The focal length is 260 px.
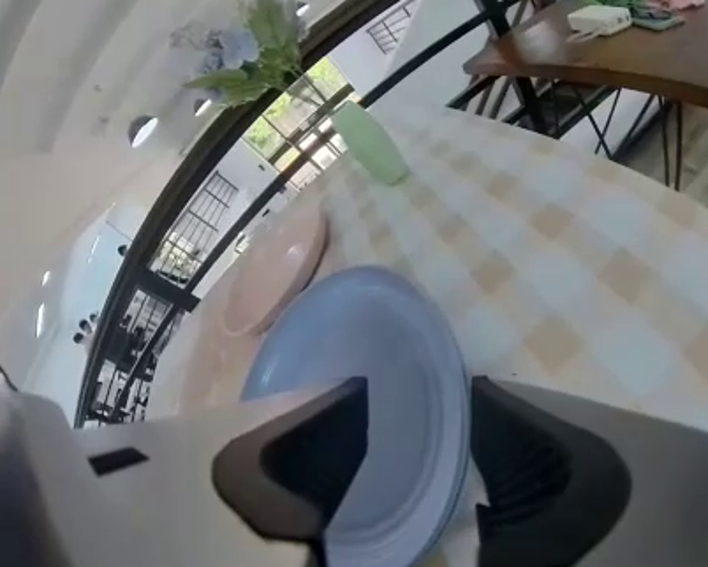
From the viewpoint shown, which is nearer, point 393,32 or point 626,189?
point 626,189

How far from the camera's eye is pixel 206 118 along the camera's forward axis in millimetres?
5759

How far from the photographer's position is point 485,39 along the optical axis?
1450 mm

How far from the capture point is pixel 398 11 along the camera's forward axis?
3.42 metres

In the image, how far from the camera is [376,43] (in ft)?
18.05

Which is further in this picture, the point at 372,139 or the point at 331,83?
the point at 331,83

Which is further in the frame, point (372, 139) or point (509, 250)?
point (372, 139)

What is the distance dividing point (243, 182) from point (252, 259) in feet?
26.86

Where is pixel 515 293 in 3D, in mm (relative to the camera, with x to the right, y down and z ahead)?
(112, 9, 165)

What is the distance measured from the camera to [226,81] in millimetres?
238

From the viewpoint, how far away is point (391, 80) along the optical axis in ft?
1.93

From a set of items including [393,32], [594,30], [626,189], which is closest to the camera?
[626,189]

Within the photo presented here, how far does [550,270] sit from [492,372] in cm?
8.2

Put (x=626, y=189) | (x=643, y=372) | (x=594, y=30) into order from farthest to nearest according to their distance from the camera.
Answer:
(x=594, y=30) → (x=626, y=189) → (x=643, y=372)

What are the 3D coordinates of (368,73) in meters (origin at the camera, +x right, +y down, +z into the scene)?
(0.143, -5.737, 6.027)

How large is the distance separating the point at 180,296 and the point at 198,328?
1.092 feet

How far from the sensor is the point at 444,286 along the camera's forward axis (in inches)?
8.39

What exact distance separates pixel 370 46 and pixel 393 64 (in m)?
6.05

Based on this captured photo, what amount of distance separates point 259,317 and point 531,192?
41.9 cm

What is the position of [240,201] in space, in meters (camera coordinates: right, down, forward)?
(-3.263, -2.213, 7.265)

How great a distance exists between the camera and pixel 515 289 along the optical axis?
166mm

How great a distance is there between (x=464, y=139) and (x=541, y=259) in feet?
0.71

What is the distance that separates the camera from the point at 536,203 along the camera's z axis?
179 mm
